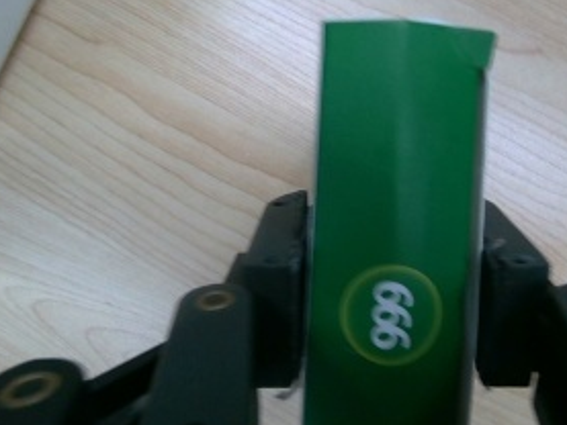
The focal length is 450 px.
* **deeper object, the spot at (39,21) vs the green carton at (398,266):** The spot at (39,21).
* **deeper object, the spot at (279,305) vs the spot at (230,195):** The spot at (230,195).
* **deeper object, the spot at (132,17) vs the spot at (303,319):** The spot at (132,17).
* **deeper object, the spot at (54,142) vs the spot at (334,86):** The spot at (54,142).
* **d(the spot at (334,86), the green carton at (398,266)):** 1.3 in.
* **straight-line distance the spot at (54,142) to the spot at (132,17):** 2.7 in.
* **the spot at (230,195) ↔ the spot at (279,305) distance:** 5.6 in.
